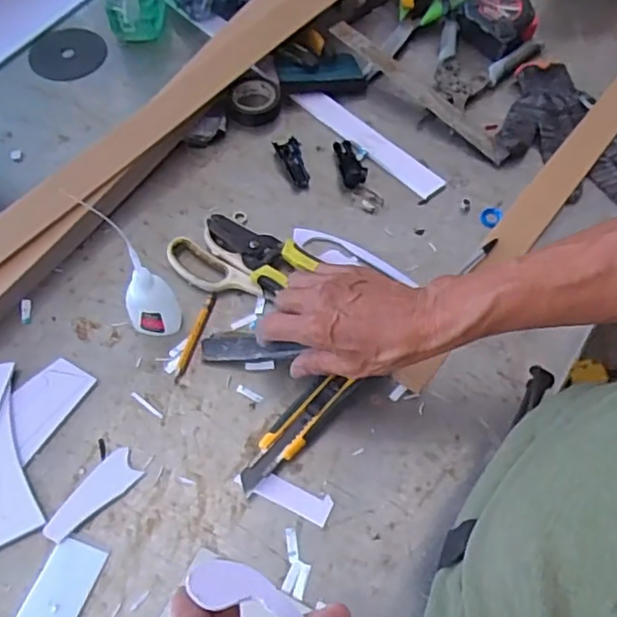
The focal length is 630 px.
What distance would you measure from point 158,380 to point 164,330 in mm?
45

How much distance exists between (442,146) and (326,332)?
0.325 meters

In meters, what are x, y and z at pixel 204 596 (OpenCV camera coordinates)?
(-0.044, 0.123, 0.268)

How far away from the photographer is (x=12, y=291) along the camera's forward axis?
0.571 metres

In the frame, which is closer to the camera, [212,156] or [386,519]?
[386,519]

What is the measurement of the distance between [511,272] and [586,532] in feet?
0.665

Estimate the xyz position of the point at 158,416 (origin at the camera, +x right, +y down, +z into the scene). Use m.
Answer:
(-0.125, 0.090, 0.524)

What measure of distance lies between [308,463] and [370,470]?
0.165ft

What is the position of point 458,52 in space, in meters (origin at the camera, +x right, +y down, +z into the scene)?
(0.176, -0.301, 0.740)

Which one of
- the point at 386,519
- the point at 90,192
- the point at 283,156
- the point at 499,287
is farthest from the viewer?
the point at 283,156

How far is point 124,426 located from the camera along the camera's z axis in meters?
0.519

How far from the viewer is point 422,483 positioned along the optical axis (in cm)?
50.0

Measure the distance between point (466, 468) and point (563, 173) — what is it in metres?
0.337

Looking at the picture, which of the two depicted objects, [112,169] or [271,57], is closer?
[112,169]

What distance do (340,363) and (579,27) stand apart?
0.590 m

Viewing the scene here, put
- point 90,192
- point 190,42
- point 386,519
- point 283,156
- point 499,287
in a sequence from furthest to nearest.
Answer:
1. point 190,42
2. point 283,156
3. point 90,192
4. point 386,519
5. point 499,287

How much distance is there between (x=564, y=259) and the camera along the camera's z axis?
16.27 inches

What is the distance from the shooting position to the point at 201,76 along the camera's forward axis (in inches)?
26.59

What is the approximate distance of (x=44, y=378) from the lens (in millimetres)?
537

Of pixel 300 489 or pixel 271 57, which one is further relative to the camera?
pixel 271 57

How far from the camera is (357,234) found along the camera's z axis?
62.4cm

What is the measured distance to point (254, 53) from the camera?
712 millimetres

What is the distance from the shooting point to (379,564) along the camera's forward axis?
469 mm
